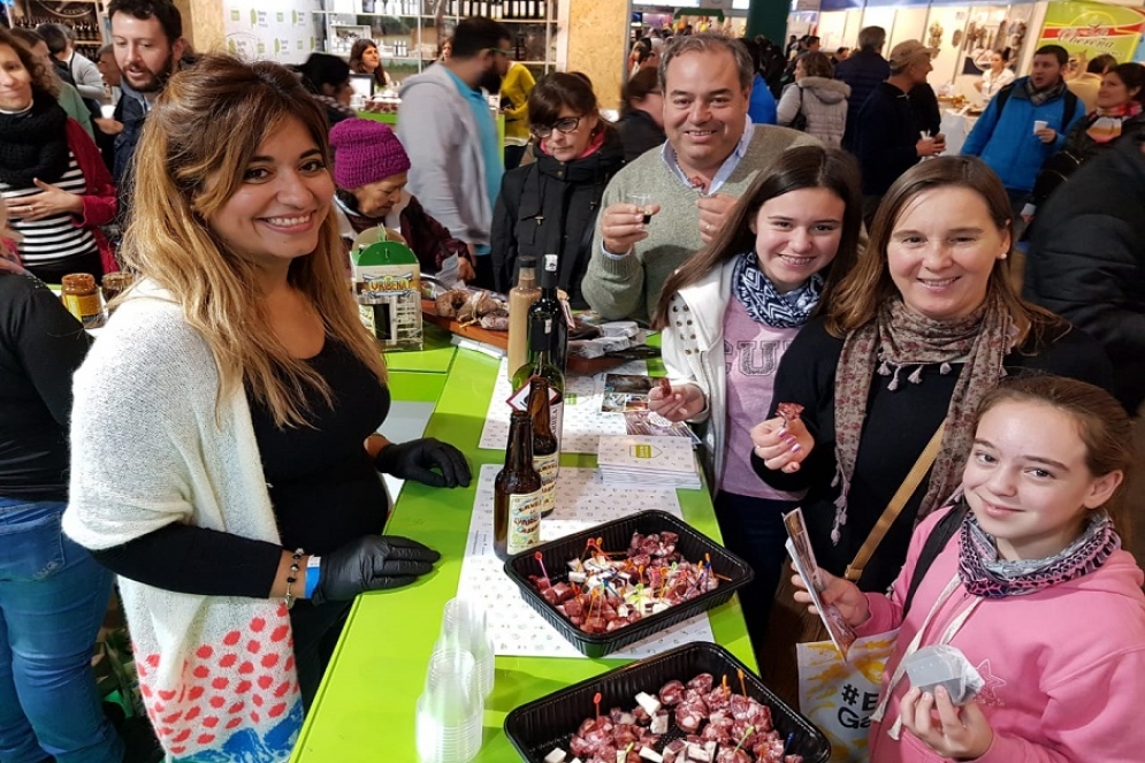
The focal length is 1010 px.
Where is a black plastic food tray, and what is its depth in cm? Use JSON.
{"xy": [620, 541], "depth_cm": 168.2}
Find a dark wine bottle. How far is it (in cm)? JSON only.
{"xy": [544, 367], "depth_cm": 185.1}
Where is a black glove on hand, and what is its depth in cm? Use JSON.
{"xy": [372, 566], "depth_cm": 152.6}
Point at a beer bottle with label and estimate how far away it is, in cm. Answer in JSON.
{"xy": [517, 493], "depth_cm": 155.7}
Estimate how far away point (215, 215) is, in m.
1.453
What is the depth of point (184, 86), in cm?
142.4
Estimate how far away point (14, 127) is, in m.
2.746
